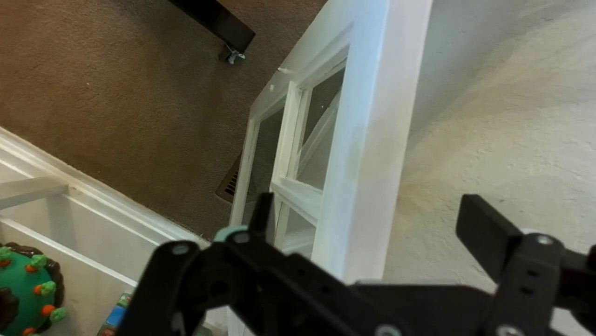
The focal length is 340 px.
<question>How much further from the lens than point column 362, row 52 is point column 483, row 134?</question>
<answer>roughly 0.241 meters</answer>
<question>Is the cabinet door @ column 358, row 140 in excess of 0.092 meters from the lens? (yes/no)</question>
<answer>yes</answer>
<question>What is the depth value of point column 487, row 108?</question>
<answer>roughly 0.465 meters</answer>
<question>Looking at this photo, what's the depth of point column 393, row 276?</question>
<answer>roughly 0.443 meters</answer>
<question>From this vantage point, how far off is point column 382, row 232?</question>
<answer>roughly 0.183 meters</answer>
